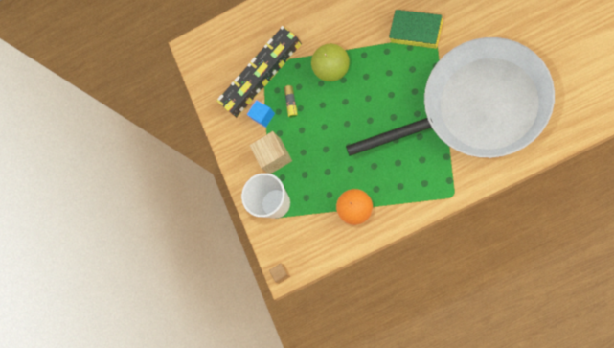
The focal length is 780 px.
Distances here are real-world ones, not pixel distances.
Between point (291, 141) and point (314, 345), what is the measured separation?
3.127ft

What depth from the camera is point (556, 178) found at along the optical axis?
2287mm

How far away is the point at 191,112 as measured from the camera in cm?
263.9

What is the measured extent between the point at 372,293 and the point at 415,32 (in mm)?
1017

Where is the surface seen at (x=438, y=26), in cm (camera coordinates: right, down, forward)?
(26.2, -29.5, 154.8)

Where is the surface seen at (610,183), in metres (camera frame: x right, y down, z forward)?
(0.875, 0.027, 2.245)

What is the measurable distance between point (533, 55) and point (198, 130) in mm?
1395

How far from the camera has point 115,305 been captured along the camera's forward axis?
4.675 feet

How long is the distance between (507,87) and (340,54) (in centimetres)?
33.2

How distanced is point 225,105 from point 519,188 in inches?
42.22

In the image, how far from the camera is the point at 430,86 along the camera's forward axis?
1512mm

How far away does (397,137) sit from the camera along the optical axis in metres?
1.490

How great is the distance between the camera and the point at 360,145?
1486 mm

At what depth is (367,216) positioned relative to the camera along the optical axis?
148.2 cm

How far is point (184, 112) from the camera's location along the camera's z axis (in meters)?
2.645

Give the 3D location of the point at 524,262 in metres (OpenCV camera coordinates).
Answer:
(0.629, 0.255, 2.255)

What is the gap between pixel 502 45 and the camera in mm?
1500
